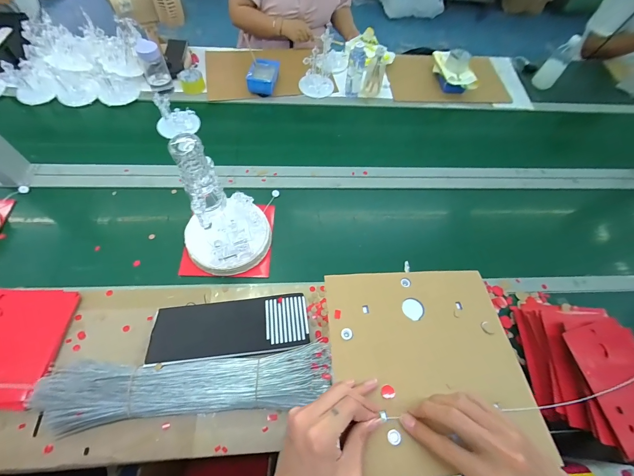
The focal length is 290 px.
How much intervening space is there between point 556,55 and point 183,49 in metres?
1.526

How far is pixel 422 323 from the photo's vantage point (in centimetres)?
36.7

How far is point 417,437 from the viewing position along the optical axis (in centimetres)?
28.2

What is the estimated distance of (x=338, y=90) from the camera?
1119 mm

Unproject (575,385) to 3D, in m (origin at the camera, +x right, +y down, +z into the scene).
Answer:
(0.511, 0.291, 0.577)

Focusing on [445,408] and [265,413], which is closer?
[445,408]

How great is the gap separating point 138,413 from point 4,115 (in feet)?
3.870

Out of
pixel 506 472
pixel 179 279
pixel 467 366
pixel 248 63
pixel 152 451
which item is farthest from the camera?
pixel 248 63

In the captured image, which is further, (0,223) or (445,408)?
(0,223)

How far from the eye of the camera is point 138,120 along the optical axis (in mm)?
1071

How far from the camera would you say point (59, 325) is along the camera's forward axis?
0.636 m

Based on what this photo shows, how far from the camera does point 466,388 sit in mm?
326

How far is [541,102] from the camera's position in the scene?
1.269 m

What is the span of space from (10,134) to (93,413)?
1129 mm

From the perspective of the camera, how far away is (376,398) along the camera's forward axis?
31.0cm

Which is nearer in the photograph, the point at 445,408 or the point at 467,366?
the point at 445,408

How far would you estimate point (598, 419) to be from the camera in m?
0.530

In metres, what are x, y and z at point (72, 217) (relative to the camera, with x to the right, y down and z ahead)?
(-0.664, -0.055, 0.793)

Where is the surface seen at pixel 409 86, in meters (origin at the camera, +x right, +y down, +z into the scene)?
(0.424, -0.692, 1.335)

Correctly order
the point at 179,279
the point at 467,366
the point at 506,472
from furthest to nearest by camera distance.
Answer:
the point at 179,279, the point at 467,366, the point at 506,472

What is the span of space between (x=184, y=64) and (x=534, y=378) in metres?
1.480

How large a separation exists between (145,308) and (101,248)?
22.5 cm

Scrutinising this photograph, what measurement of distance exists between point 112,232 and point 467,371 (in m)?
0.865
